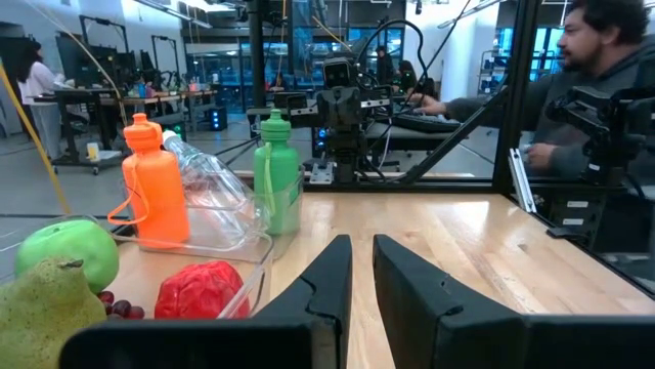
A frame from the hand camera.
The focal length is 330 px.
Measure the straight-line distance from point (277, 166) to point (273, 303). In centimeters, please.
45.1 centimetres

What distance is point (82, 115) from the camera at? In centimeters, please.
386.9 centimetres

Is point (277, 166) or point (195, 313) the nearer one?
point (195, 313)

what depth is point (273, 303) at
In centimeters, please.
6.4 centimetres

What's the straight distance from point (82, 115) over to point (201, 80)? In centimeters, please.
167.9 centimetres

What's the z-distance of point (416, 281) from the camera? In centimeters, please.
7.2 centimetres

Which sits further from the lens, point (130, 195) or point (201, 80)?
point (201, 80)

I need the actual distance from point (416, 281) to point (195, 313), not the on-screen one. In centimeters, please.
27.2 centimetres

